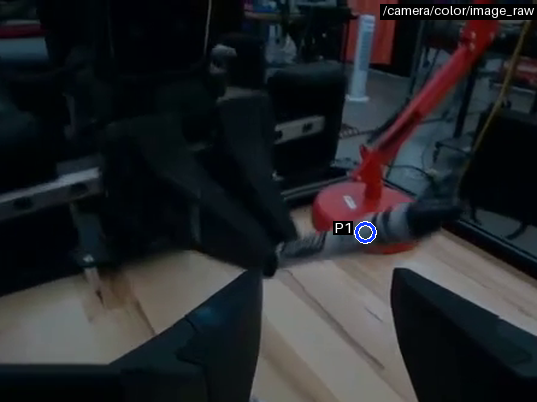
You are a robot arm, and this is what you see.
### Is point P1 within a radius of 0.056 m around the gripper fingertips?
Yes.

